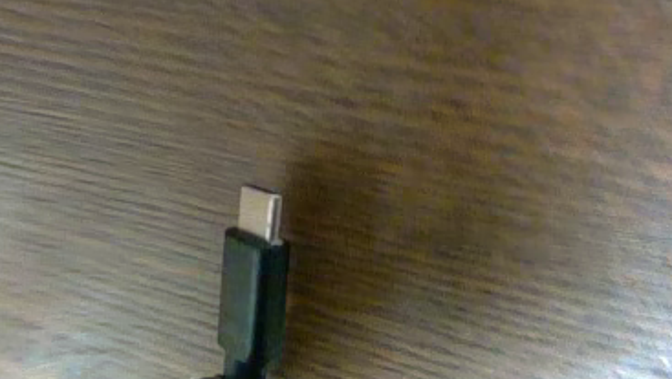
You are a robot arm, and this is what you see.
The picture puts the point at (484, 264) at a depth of 88 millimetres.
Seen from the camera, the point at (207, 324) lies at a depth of 103 millimetres.
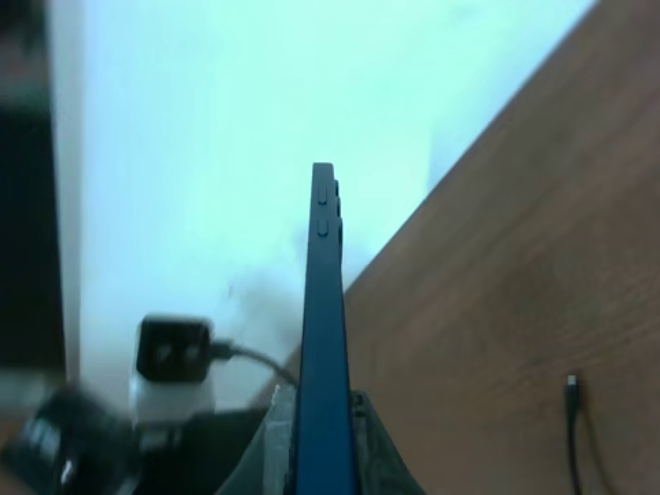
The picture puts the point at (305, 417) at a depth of 75 millimetres.
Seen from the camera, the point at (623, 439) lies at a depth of 295 millimetres.
